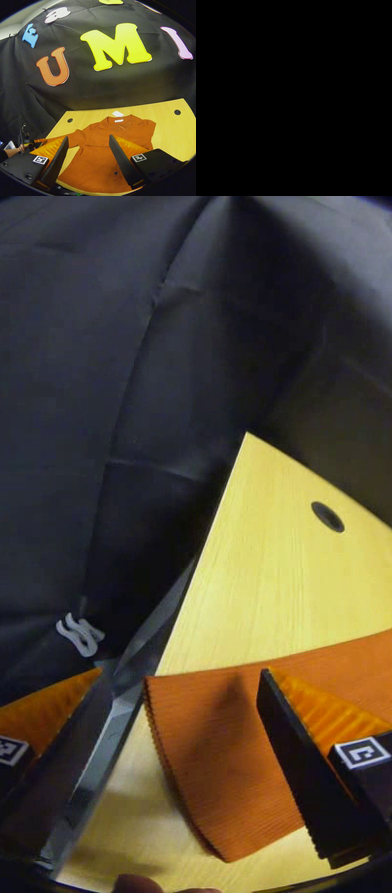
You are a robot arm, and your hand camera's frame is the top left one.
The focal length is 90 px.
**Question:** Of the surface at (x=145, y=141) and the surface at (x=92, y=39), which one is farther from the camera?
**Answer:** surface at (x=92, y=39)

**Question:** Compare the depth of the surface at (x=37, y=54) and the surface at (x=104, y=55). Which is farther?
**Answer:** surface at (x=37, y=54)

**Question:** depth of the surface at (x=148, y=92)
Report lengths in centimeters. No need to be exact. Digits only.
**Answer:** 33

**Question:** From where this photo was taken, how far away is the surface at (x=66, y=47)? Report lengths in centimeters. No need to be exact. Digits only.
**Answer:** 31

